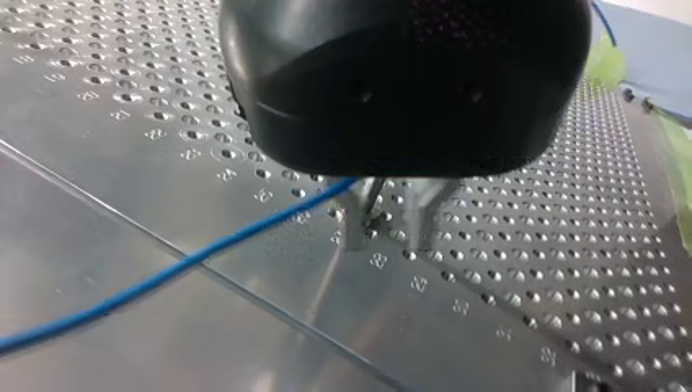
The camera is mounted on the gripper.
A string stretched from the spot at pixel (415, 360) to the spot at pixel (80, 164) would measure 151 millimeters.
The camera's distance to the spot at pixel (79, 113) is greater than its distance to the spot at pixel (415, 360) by 48 millimeters.
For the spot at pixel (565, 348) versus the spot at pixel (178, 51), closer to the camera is the spot at pixel (565, 348).
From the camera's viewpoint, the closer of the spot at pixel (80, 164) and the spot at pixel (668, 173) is the spot at pixel (80, 164).
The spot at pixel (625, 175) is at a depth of 425 millimeters.
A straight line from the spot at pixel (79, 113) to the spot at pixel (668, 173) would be 491 millimeters long.
